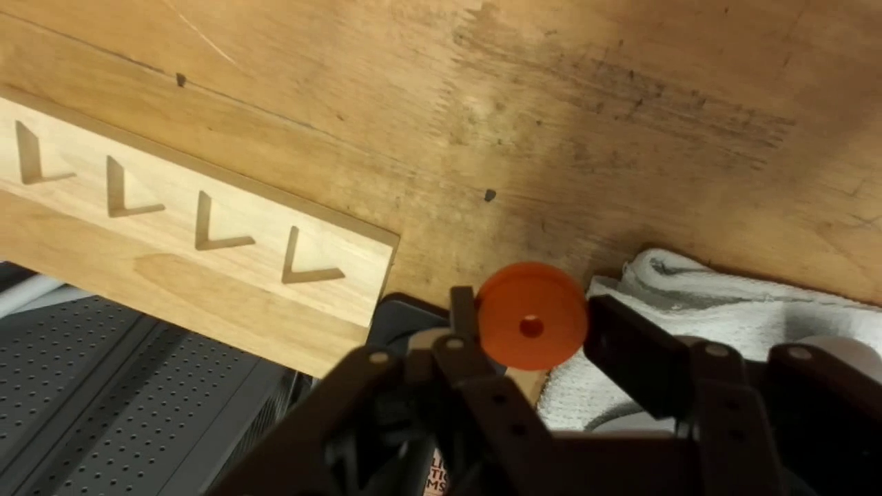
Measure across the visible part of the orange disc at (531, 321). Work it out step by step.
True size ≈ 3.5 cm
Edges: (531, 262), (531, 370)
Size in the image = 370 − 262 = 108 px
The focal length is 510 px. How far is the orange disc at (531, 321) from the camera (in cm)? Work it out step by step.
Depth = focal length × true size ÷ size in the image = 510 × 3.5 ÷ 108 = 16.5 cm
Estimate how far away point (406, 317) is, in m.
0.266
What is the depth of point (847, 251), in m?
0.215
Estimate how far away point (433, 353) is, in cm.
12.4
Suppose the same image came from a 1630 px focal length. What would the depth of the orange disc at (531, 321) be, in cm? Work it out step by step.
Depth = focal length × true size ÷ size in the image = 1630 × 3.5 ÷ 108 = 52.8 cm
